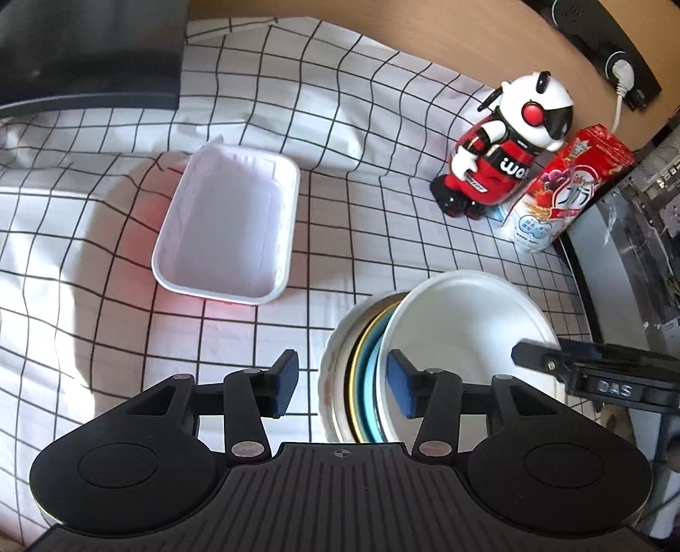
> What's the depth to point (275, 48) (cm)? Number only.
28.7
> How far from the camera would you say the checked cloth located at (85, 255) is (cm)? Number only.
20.1
> I'd like the distance from the camera to the white rectangular tray. In cm, please. Number only.
30.5
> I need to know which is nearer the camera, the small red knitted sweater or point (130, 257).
Not in the image.
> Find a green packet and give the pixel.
No green packet in this image.
> At which pixel can you see a red cereal bag, and how far away, in cm?
(561, 187), 34.0 cm
> What's the distance to point (514, 392) from the camera position (cm)? Number only.
7.8
